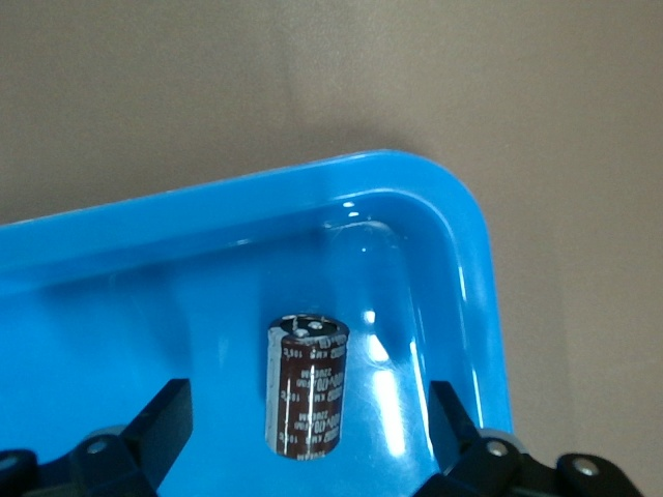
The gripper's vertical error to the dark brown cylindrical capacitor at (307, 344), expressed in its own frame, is 3.3 cm up.
